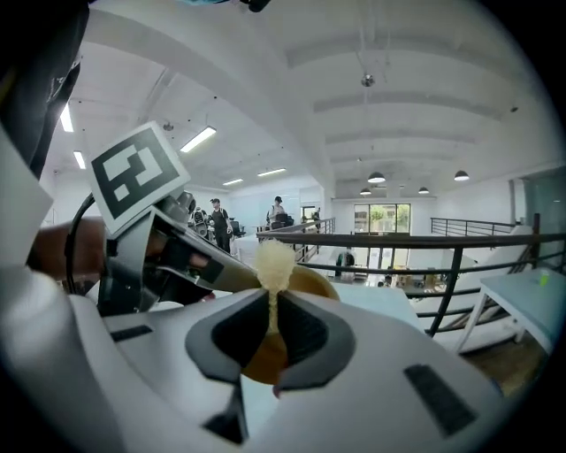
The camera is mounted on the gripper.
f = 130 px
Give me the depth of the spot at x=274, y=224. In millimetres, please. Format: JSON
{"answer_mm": 2928}
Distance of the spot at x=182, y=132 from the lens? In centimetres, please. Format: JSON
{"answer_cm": 256.9}
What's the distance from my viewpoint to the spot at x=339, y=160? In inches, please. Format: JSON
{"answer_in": 177.0}
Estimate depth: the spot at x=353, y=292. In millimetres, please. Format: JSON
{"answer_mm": 586}
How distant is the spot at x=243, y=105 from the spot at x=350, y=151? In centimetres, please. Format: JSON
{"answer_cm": 430.2}
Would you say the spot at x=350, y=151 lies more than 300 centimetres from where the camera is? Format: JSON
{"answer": true}
